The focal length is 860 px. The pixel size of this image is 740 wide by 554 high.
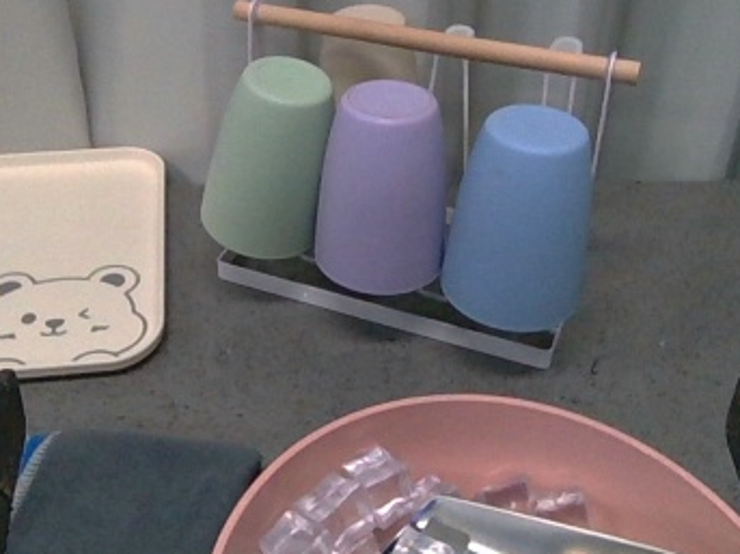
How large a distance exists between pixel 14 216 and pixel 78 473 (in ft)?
0.94

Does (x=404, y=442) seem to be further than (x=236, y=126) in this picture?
No

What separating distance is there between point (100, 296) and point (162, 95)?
18.9 cm

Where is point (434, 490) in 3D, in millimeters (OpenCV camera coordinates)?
(25, 86, 362)

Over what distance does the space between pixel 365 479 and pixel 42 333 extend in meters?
0.28

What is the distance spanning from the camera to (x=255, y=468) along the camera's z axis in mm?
428

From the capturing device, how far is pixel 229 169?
499mm

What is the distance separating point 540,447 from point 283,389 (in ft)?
0.62

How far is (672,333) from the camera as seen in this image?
1.886ft

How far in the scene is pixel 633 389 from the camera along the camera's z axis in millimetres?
529

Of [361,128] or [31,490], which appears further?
[361,128]

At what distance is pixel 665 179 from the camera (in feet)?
2.49

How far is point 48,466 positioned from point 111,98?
354mm

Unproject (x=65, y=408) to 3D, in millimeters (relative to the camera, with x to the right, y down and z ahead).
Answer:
(-175, 76, 488)

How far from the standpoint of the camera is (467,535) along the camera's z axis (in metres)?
0.33

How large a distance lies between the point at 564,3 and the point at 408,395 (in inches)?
13.20

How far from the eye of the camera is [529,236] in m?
0.45

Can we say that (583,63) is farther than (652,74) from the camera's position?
No

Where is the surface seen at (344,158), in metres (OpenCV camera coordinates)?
(-0.014, -0.065, 0.465)

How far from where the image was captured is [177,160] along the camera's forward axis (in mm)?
704

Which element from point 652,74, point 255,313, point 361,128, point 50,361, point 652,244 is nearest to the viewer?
point 361,128

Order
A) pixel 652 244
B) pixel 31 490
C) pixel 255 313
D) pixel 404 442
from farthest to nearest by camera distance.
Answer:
pixel 652 244 → pixel 255 313 → pixel 31 490 → pixel 404 442

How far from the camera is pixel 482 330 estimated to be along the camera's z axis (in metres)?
0.54
